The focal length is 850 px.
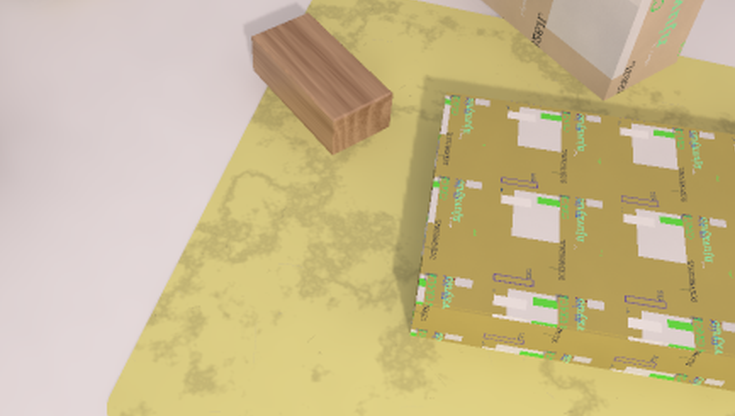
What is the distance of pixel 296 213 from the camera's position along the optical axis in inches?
18.26

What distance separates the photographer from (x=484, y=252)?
41.7 centimetres

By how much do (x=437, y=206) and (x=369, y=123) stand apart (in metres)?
0.082

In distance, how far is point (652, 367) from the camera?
40.8 cm

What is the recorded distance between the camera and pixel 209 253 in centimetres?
44.4

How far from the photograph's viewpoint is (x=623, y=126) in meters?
0.477

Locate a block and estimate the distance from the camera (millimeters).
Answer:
[321, 82], 487 millimeters

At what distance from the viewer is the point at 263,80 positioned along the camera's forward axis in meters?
0.524

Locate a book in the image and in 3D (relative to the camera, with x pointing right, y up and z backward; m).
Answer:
[644, 252], at (0.136, -0.022, -0.423)

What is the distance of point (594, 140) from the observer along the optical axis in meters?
0.469

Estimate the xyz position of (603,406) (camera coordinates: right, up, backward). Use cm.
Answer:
(11.0, -9.3, -40.3)

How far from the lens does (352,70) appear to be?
1.622 ft

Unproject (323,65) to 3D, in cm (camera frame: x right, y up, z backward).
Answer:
(-2.6, 8.3, -49.6)
